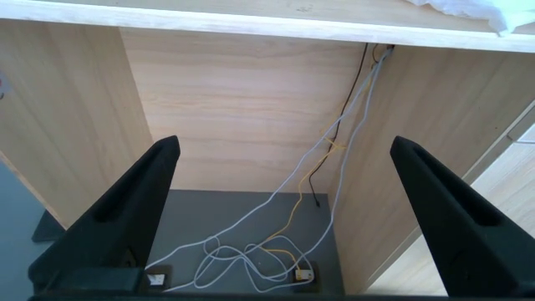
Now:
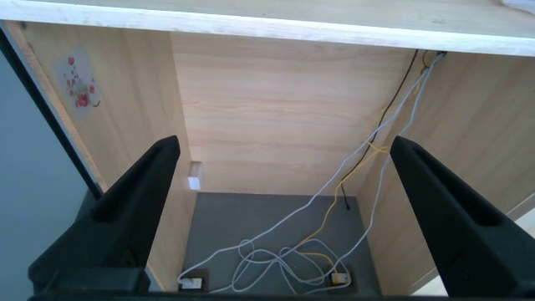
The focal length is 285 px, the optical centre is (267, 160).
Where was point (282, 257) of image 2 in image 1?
[247, 254]
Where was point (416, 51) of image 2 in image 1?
[366, 45]
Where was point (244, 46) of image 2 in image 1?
[194, 42]
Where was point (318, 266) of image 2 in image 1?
[282, 262]
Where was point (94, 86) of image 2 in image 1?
[2, 77]
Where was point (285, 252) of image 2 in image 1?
[250, 249]
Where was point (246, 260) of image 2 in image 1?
[210, 256]
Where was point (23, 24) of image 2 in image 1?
out of view
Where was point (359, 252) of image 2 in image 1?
[324, 248]
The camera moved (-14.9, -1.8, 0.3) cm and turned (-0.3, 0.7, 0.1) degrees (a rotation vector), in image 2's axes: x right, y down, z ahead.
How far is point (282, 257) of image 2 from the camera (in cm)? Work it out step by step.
In image 1: (247, 254)
Lens distortion: small
Corrected for the turn = (247, 254) rotated by (0.3, -0.7, -0.1) degrees = (244, 252)
Parallax in x = 244 - 282 = -38 px
Pixels from centre = 244 - 267 = -23 px
Depth = (focal length * move right - pixels from centre * move ahead) / parallax = (285 * (-14.9) - (-23) * 0.3) / (-38) = (-4246.5 - (-6.9)) / (-38) = -4239.6 / (-38) = 111.6 cm
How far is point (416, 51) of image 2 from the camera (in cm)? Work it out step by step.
In image 1: (366, 45)
Lens distortion: small
Corrected for the turn = (366, 45) rotated by (0.3, -0.7, -0.1) degrees = (362, 44)
Parallax in x = 362 - 416 = -54 px
Pixels from centre = 362 - 267 = 95 px
Depth = (focal length * move right - pixels from centre * move ahead) / parallax = (285 * (-14.9) - 95 * 0.3) / (-54) = (-4246.5 - 28.5) / (-54) = -4275 / (-54) = 79.2 cm
